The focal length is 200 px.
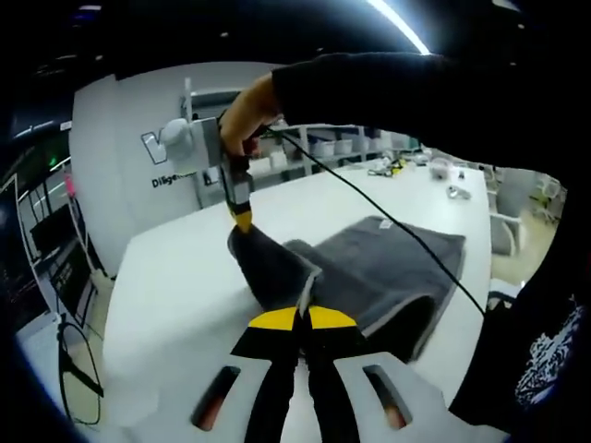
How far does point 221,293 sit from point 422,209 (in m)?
0.68

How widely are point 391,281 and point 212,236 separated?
56.8cm

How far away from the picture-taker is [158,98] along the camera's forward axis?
5.603 ft

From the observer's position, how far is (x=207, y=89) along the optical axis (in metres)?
2.12

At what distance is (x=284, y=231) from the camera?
0.60 m

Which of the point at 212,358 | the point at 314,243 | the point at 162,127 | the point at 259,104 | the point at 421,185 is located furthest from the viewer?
the point at 162,127

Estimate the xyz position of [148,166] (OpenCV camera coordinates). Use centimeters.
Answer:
(-193.1, -69.6, 189.3)

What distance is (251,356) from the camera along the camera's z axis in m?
0.06

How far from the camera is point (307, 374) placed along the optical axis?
0.629 ft

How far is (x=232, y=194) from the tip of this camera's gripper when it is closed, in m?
0.17

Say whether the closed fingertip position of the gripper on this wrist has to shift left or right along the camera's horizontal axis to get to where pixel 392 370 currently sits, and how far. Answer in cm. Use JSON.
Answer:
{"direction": "right", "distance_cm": 3.6}

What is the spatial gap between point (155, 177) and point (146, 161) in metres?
0.26

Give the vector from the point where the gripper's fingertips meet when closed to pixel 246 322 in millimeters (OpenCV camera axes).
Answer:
(-85, 119, 162)

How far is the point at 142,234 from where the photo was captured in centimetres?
76.3

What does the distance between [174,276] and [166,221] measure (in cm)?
229.8

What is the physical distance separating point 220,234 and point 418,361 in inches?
25.71

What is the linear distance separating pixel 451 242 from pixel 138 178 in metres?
2.88

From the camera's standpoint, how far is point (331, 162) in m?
3.79

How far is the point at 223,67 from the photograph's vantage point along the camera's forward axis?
215.0cm

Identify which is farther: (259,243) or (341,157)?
(341,157)

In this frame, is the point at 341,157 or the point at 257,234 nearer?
the point at 257,234

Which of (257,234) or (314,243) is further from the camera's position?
(314,243)

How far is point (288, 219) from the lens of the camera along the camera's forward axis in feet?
2.25

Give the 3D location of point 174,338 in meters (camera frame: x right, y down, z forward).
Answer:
(-0.218, 0.206, 0.245)

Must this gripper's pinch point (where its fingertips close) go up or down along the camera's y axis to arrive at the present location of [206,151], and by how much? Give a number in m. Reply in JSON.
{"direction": "up", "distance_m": 0.129}

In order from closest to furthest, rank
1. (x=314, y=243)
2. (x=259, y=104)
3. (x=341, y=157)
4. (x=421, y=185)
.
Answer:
1. (x=259, y=104)
2. (x=314, y=243)
3. (x=421, y=185)
4. (x=341, y=157)

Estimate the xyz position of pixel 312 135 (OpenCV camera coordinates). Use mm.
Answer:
(267, -1649, 3517)
